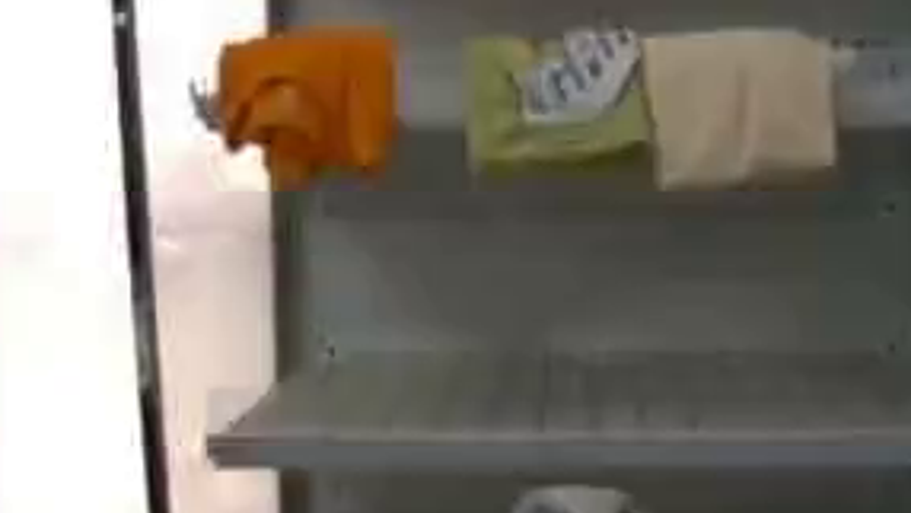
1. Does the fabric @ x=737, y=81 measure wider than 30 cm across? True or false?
False
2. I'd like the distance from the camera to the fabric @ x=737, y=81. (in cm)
About 109.0 cm
